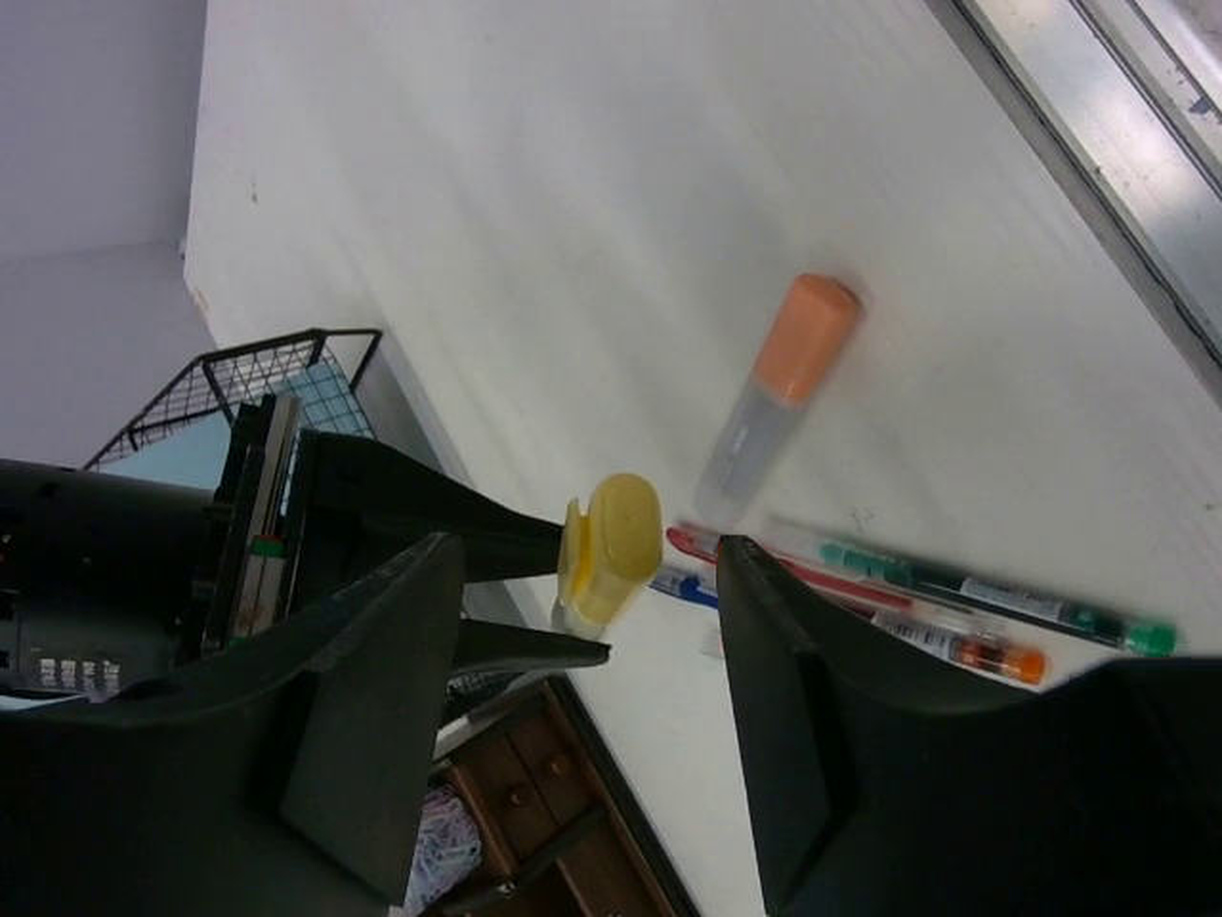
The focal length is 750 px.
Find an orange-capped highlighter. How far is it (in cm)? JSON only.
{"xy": [816, 316], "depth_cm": 25.1}
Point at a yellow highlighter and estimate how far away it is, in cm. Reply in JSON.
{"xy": [608, 545], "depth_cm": 14.7}
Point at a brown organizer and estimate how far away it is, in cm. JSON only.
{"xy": [569, 845], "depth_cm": 43.8}
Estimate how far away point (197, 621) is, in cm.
16.9
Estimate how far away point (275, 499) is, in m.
0.180
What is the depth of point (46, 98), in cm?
58.6
